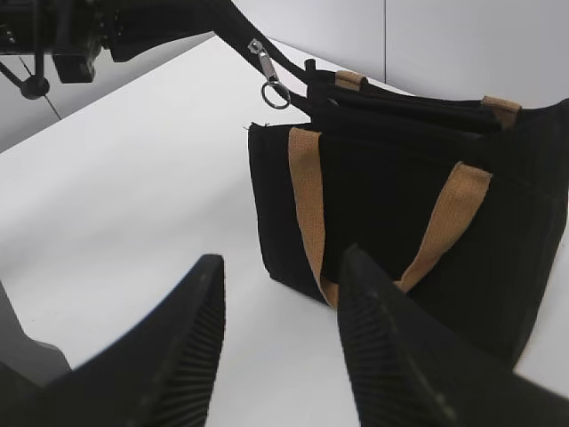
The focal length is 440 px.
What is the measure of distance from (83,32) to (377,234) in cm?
26.5

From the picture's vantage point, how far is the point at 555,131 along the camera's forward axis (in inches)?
11.48

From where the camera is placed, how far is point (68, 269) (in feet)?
1.681

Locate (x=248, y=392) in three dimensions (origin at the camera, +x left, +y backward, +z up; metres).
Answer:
(0.032, -0.372, -0.165)

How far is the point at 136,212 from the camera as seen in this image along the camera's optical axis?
56.0 cm

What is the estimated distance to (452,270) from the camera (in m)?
0.331

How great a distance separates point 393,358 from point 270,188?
0.305 metres

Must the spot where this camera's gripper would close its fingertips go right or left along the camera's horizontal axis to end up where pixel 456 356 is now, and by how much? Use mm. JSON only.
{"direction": "right", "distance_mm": 29}

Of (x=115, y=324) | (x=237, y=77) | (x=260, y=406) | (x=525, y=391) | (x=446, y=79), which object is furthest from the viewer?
(x=237, y=77)

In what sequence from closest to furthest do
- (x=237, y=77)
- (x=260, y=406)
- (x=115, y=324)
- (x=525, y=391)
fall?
(x=525, y=391) → (x=260, y=406) → (x=115, y=324) → (x=237, y=77)

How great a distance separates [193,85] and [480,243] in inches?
22.59

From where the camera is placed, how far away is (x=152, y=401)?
5.9 centimetres

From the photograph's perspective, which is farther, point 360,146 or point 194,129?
point 194,129

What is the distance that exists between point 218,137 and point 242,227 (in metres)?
0.185

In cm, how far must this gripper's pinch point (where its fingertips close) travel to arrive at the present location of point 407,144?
21.7

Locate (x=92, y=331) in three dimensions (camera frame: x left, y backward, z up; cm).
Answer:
(19.7, -44.7, -13.6)

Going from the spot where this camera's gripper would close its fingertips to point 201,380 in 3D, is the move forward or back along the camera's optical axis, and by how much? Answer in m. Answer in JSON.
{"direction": "back", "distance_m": 0.027}

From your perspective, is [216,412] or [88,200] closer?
[216,412]

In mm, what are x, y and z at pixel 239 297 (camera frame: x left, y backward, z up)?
(47, -440, -101)

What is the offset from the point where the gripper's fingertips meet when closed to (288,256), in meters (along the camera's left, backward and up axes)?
(-0.003, -0.286, -0.030)

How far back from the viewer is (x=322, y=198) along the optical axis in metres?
0.356

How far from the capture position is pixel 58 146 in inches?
27.54

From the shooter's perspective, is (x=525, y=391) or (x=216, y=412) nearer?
(x=525, y=391)

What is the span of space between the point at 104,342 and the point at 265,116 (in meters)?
0.369

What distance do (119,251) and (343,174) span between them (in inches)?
12.25

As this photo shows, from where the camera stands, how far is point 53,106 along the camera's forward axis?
2.511 ft

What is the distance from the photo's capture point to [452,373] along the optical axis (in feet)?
0.220
